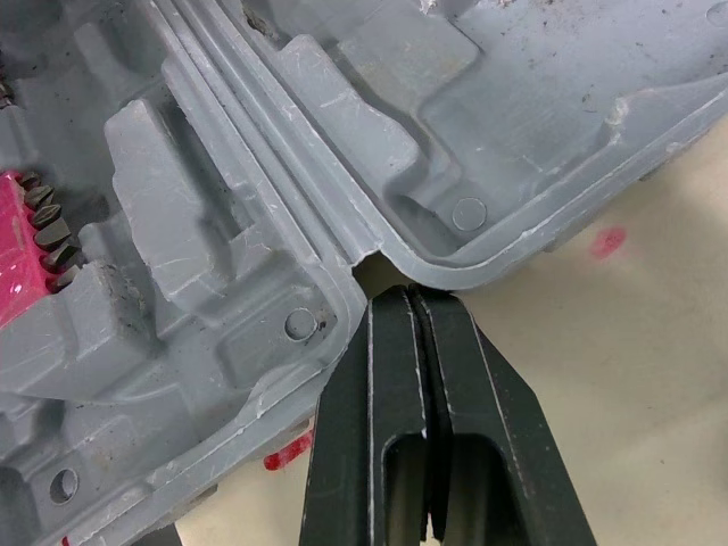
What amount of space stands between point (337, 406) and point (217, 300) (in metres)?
0.059

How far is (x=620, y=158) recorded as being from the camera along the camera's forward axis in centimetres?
8.0

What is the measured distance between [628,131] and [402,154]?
0.044 m

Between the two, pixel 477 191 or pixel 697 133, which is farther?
pixel 477 191

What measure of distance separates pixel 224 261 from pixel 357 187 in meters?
0.038

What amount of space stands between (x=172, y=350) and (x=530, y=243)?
9.2cm

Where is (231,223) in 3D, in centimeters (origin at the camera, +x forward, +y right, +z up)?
(11.8, -3.5, 1.4)

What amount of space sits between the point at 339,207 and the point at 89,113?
0.371 feet

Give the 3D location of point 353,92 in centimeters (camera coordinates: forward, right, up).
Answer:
(10.8, -0.3, 4.5)

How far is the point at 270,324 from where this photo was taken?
0.113 meters

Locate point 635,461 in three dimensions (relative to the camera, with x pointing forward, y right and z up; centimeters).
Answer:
(9.9, 6.0, -4.1)

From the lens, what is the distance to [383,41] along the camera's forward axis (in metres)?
0.128

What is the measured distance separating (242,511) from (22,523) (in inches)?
2.12

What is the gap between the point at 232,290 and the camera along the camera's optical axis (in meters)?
0.110

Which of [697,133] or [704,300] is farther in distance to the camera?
[704,300]

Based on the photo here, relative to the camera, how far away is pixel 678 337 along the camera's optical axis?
104mm

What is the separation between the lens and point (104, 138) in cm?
14.7

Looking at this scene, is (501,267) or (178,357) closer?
(501,267)

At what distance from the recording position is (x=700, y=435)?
0.098m

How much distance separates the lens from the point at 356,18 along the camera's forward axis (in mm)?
133

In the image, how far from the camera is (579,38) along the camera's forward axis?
0.372ft
